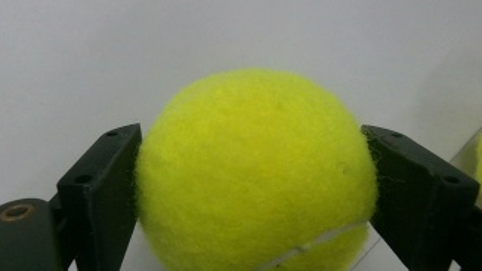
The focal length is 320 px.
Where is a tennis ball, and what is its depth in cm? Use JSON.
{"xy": [256, 182], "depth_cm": 7.6}
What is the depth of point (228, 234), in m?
0.08
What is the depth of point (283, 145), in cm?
7.7
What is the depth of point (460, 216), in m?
0.08
